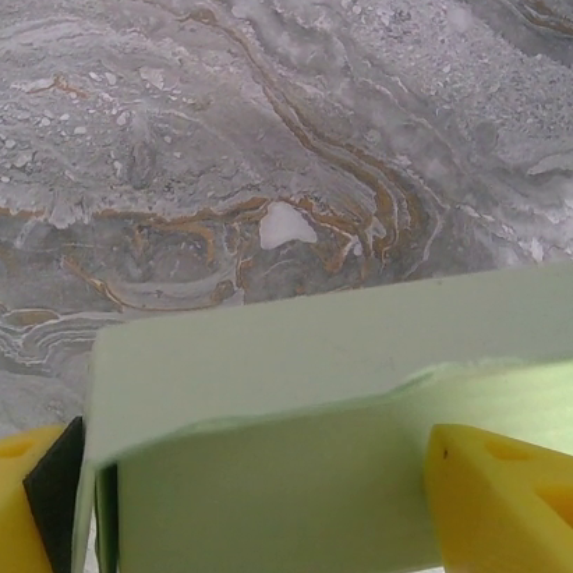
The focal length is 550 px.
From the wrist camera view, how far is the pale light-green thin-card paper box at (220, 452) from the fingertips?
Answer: 1.3cm.
